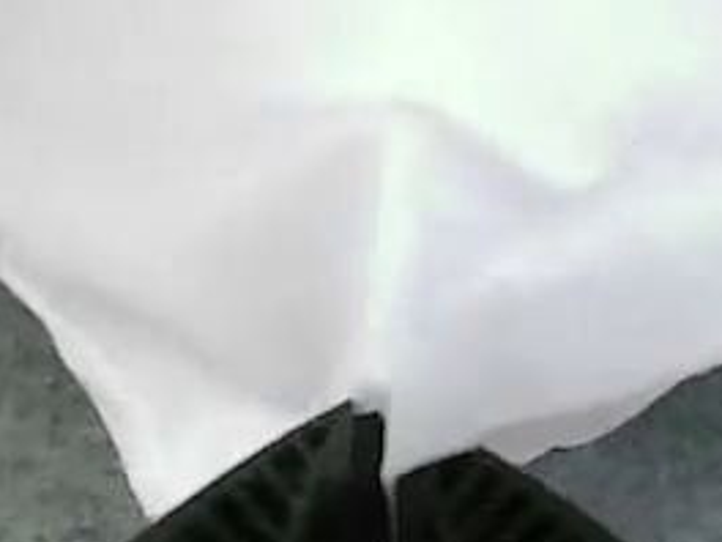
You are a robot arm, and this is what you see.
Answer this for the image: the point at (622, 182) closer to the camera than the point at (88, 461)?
Yes.
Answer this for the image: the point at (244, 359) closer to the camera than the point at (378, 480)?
No.
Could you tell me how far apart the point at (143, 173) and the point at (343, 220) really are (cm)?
2.5
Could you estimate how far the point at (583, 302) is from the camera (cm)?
14.4
